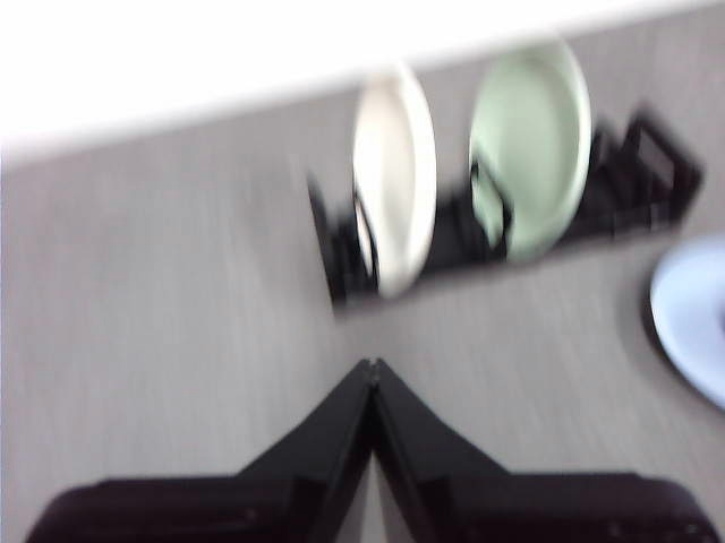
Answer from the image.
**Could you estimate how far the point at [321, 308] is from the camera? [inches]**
Around 21.8in

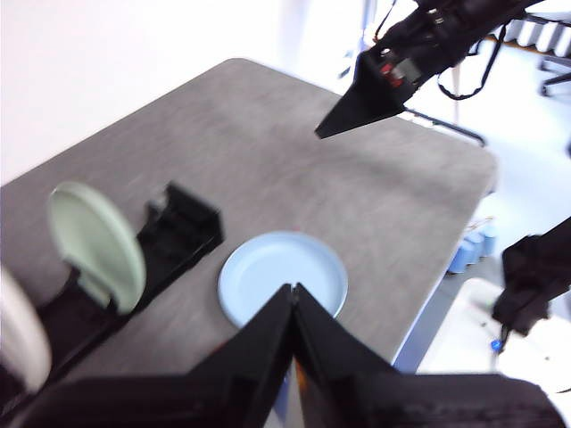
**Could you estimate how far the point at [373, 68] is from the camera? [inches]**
Around 15.9in

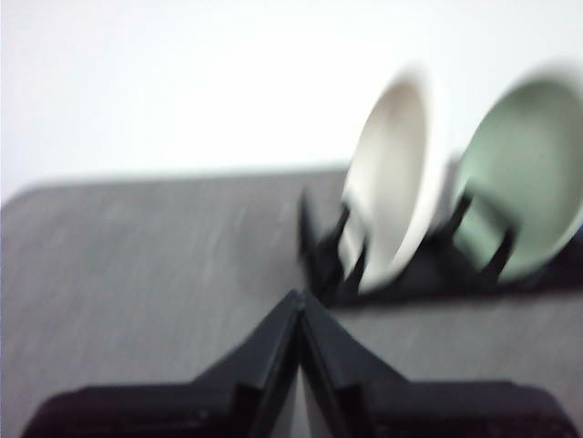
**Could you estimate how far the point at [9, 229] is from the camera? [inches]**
Around 22.5in

